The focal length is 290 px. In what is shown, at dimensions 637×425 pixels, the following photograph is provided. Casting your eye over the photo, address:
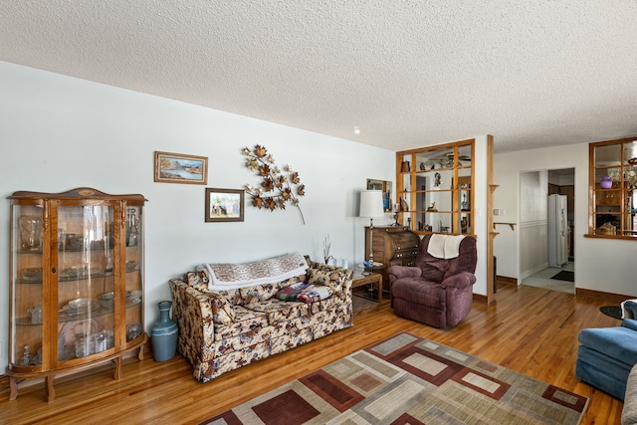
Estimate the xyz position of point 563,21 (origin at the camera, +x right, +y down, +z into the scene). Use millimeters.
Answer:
(1406, -1095, 1683)

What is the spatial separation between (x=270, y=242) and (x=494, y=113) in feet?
9.82

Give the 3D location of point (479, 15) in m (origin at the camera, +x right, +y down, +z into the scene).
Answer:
(0.90, -1.10, 1.64)

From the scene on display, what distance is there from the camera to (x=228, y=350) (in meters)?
2.39

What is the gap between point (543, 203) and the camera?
6477 mm

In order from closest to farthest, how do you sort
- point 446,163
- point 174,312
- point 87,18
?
point 87,18 → point 174,312 → point 446,163

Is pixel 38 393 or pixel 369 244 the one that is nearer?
pixel 38 393

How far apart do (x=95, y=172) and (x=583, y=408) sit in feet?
13.5

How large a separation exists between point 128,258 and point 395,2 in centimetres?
269

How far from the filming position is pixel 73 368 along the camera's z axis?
2.13 meters

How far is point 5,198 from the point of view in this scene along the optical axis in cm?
219

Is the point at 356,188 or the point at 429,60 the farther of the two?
the point at 356,188

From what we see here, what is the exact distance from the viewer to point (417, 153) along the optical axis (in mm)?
5371

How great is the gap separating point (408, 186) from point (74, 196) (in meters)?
4.85

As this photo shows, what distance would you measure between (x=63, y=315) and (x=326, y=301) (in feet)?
7.14

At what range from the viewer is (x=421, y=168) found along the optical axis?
201 inches

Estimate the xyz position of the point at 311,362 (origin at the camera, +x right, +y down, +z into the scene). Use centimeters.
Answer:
(-7, 132, 258)

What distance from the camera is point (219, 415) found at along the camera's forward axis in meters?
1.91

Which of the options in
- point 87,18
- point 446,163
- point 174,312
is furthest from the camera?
point 446,163

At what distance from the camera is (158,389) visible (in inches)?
86.7

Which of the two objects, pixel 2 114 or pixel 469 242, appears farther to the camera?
pixel 469 242

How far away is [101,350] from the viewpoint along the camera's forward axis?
2268mm

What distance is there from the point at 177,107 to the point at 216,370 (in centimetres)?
247
